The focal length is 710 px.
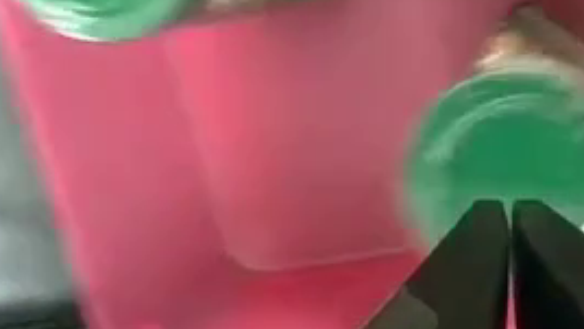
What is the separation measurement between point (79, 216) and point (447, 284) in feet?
0.591

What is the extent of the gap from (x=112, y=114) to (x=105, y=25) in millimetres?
99

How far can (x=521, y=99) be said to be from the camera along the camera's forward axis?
0.147 meters

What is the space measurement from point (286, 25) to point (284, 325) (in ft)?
0.347

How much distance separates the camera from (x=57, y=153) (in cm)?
23.1

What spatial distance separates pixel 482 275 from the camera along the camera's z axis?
0.076 meters

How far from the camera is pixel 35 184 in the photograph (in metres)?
0.320

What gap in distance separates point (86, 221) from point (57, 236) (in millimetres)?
94

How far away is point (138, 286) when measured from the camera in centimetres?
25.4

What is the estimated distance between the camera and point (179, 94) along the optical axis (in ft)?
0.931

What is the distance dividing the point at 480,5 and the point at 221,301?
14.3cm

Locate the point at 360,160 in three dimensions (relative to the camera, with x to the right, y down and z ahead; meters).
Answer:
(0.026, -0.002, 0.266)

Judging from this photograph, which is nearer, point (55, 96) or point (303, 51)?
point (55, 96)

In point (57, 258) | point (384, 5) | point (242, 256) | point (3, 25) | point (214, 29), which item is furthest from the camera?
point (57, 258)

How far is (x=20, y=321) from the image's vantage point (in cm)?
34.6

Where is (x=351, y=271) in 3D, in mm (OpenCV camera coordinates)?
(24, 40, 274)

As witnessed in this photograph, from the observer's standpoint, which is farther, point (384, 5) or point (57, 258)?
point (57, 258)

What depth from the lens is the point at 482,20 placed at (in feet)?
0.770

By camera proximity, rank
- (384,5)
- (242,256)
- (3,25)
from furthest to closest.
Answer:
(242,256), (384,5), (3,25)

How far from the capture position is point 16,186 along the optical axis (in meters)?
0.324

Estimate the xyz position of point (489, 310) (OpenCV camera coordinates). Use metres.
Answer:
(0.019, 0.014, 0.068)

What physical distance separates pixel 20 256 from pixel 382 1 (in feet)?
0.638

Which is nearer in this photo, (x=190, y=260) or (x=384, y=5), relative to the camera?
(x=384, y=5)
